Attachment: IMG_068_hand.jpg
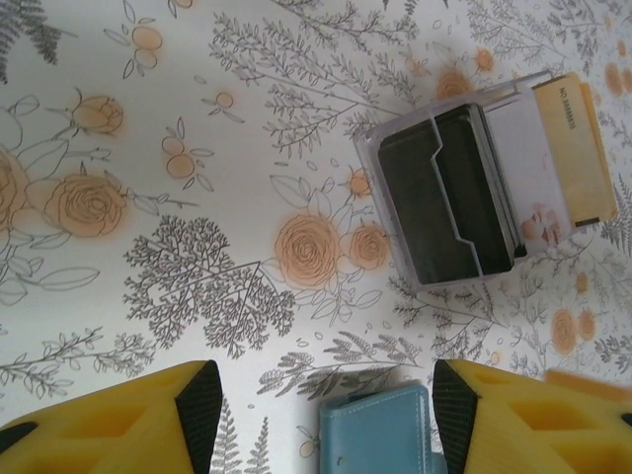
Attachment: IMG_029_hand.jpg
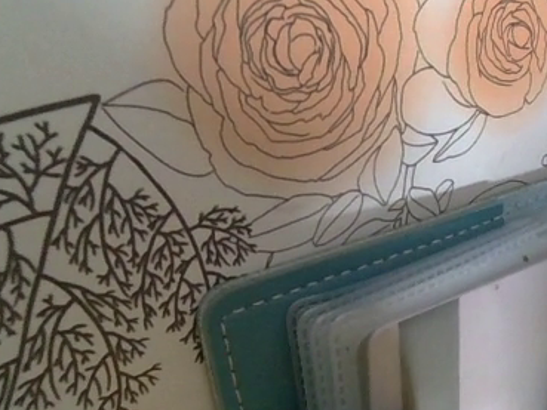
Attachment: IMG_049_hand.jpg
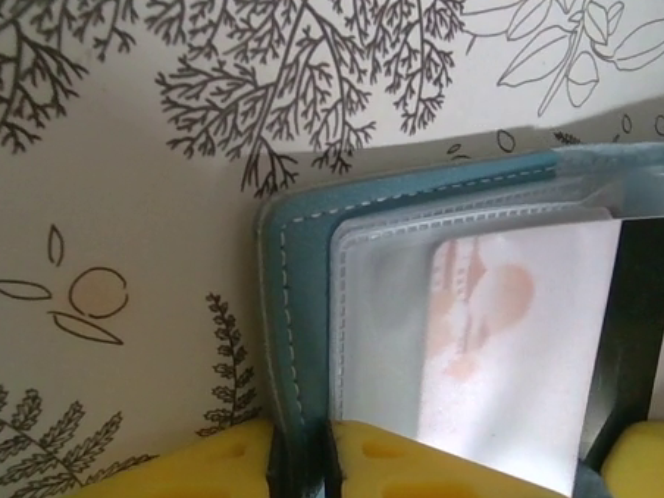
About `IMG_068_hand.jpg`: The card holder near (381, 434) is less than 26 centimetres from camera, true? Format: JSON {"answer": true}
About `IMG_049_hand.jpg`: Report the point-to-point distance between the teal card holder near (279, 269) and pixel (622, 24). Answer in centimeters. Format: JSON {"answer_cm": 8.1}
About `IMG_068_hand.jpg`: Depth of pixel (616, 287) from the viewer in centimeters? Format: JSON {"answer_cm": 38.9}
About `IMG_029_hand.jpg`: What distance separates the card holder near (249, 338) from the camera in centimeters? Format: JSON {"answer_cm": 8.6}
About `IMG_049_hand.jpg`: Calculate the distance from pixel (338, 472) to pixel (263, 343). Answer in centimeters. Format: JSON {"answer_cm": 2.3}
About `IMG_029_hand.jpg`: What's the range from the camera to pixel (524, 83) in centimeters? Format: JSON {"answer_cm": 10.4}
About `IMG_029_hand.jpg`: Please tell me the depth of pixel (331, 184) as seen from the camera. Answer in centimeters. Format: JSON {"answer_cm": 8.9}
